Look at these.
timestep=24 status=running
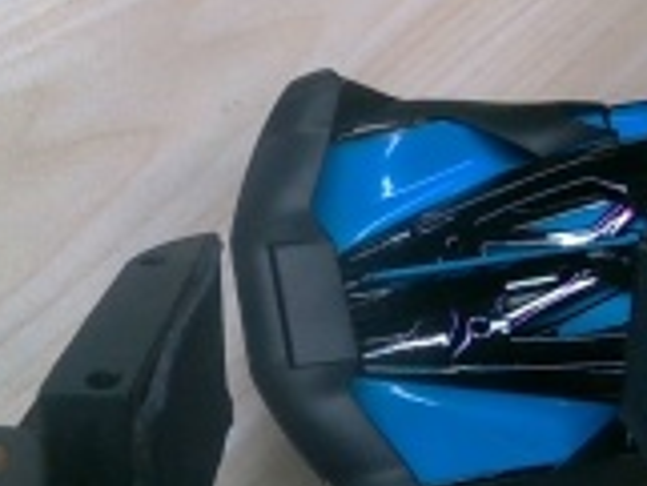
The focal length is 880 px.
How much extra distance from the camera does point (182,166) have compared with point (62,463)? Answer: Approximately 8.9 centimetres
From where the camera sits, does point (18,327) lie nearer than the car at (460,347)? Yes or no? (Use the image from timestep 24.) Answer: No
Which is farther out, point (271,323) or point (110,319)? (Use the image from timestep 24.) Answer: Point (271,323)
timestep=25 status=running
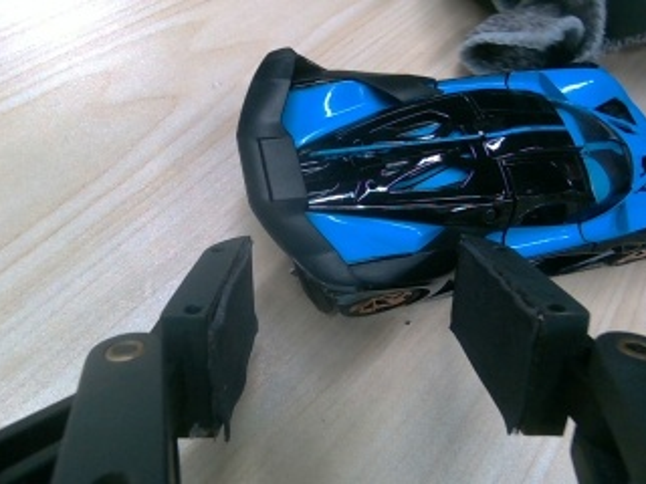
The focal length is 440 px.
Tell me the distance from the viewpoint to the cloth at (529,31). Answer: Approximately 16.1 centimetres
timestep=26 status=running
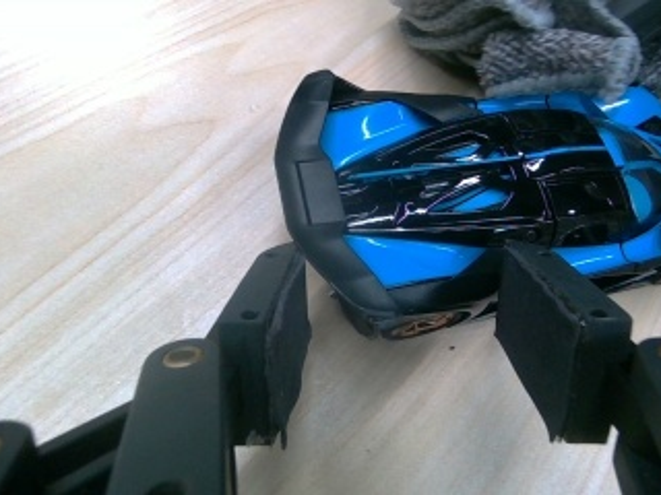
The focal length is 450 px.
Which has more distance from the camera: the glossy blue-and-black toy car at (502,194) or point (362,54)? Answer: Point (362,54)
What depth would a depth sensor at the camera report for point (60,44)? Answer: Approximately 15.5 centimetres
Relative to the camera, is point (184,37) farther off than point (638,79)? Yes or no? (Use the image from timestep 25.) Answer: No
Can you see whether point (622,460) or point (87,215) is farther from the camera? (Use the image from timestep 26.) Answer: Point (87,215)
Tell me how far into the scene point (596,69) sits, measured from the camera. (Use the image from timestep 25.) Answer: Approximately 15.2 centimetres
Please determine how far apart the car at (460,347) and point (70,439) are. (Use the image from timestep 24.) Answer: Approximately 6.0 centimetres
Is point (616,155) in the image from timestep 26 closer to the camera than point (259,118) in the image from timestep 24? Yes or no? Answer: Yes
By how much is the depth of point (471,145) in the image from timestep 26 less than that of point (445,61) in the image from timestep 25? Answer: 5.9 centimetres
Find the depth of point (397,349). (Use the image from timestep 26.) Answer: Approximately 12.4 centimetres
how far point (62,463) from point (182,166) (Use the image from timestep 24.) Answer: Approximately 9.5 centimetres
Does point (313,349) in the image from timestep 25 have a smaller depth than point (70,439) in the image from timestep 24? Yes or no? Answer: No
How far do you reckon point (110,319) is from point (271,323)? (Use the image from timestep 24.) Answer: Approximately 3.3 centimetres
